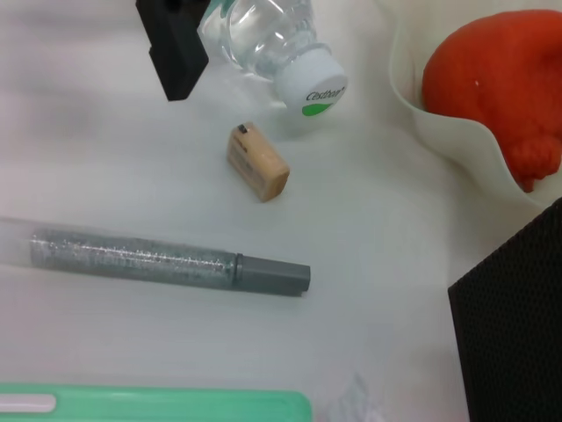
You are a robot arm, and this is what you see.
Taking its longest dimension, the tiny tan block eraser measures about 36 millimeters.
